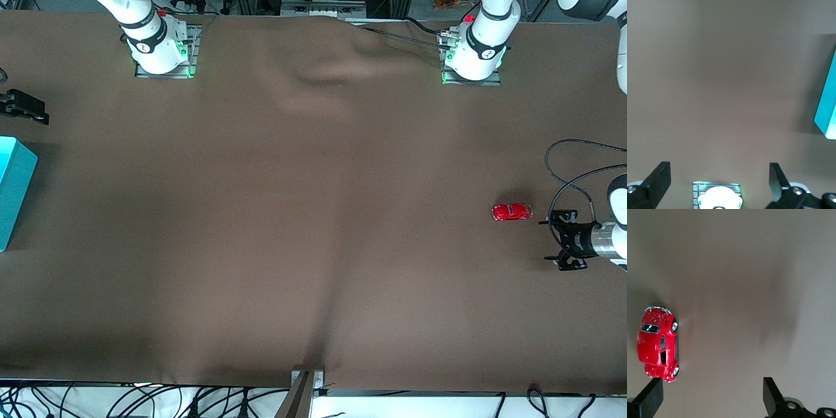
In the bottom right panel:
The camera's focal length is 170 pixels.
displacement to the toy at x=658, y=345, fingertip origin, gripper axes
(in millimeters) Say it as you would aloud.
Left seventy-three millimetres; up twenty-one millimetres; forward fifty-three millimetres.

